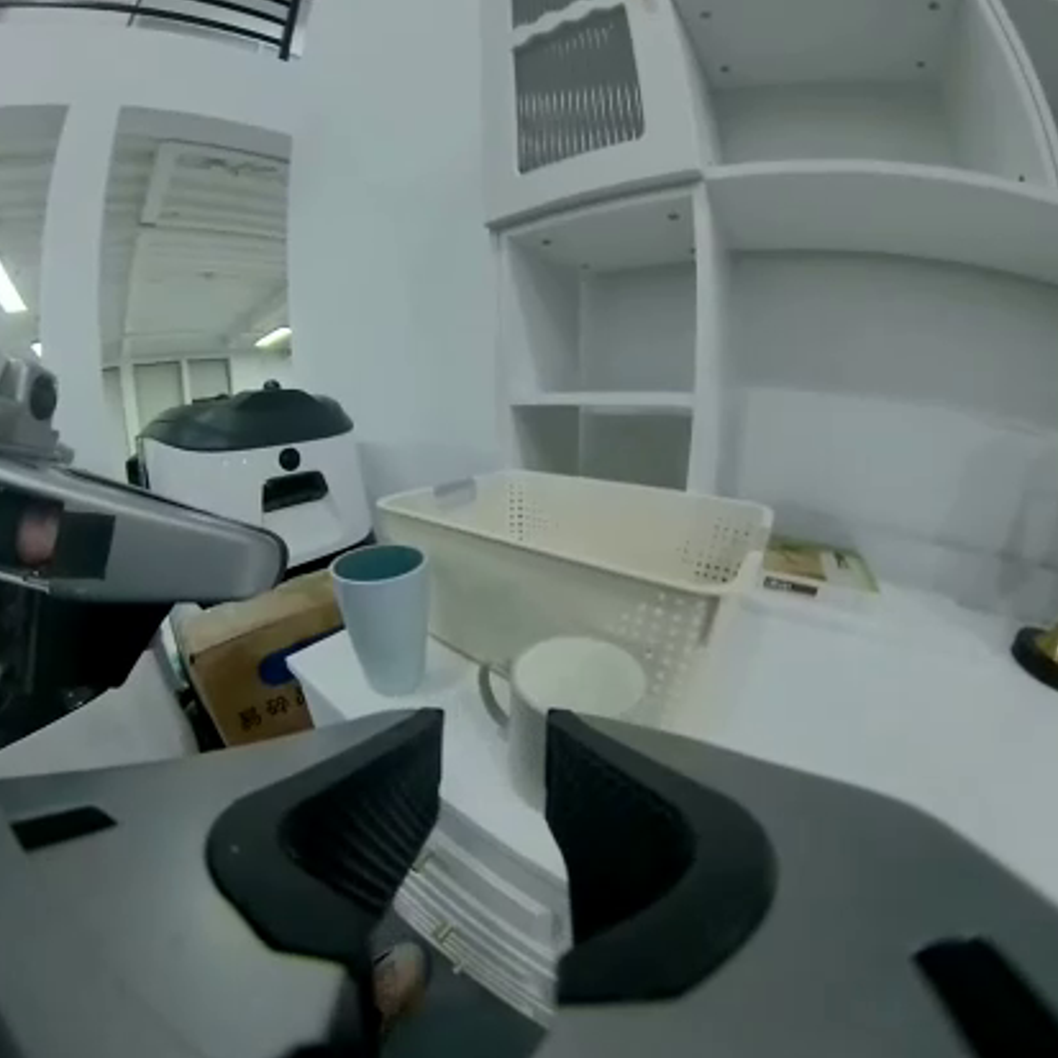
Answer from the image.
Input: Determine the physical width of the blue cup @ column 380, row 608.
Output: 3 in
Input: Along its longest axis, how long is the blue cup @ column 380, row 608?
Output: 5 in
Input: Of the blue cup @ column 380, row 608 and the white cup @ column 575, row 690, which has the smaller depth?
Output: the white cup
